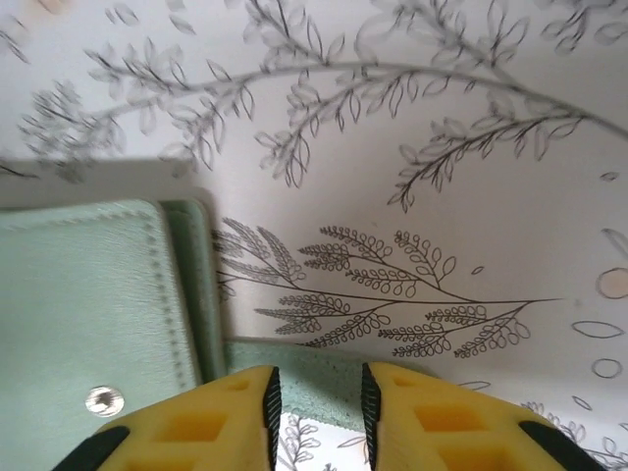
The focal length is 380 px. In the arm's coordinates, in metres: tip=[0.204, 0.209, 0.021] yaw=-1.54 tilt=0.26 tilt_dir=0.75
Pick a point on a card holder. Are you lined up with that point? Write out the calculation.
Card holder: at (89, 294)
Going straight down, the gripper lands at: (328, 353)
Error right in the picture ≈ -0.059 m
Error up in the picture ≈ 0.020 m
Picture right, in the arm's axes = (cos(yaw), sin(yaw)) = (cos(-1.54), sin(-1.54)) = (0.031, -1.000)
Picture up, in the arm's axes = (-sin(yaw), cos(yaw)) = (1.000, 0.031)
Move = error right × picture right + error up × picture up = -0.059 × (0.031, -1.000) + 0.020 × (1.000, 0.031) = (0.018, 0.060) m
Goal = tip + move = (0.204, 0.209) + (0.018, 0.060) = (0.222, 0.269) m
Length of the move = √(0.018² + 0.060²) = 0.063 m
Lined up (within 0.02 m)? 0.063 ≥ 0.02, so no
